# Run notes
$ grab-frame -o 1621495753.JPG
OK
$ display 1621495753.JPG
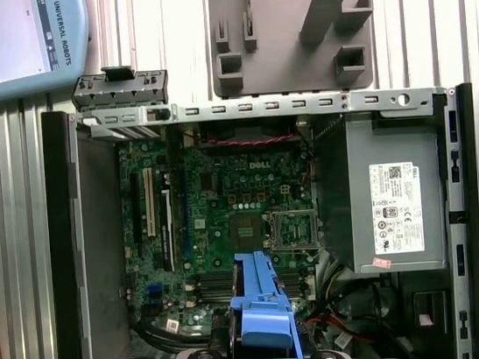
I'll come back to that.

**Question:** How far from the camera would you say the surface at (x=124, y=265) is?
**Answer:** 44.0 cm

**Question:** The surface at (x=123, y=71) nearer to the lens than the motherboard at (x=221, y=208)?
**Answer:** yes

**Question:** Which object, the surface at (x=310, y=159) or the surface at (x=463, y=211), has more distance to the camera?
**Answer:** the surface at (x=310, y=159)

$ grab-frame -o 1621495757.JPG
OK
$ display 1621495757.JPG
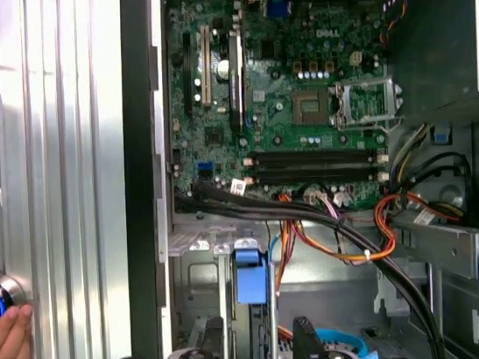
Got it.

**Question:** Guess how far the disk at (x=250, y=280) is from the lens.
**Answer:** 25.2 cm

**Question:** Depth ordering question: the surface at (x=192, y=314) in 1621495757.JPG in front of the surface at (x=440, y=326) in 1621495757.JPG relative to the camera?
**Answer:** no

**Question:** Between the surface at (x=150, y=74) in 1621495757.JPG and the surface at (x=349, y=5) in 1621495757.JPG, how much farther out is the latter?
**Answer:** 16.0 cm

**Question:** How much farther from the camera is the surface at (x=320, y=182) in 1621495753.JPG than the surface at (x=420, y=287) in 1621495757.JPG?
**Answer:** 8.8 cm

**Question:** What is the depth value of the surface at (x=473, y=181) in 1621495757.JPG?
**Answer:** 39.7 cm

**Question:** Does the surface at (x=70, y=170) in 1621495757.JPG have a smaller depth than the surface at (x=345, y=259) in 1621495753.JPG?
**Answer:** no

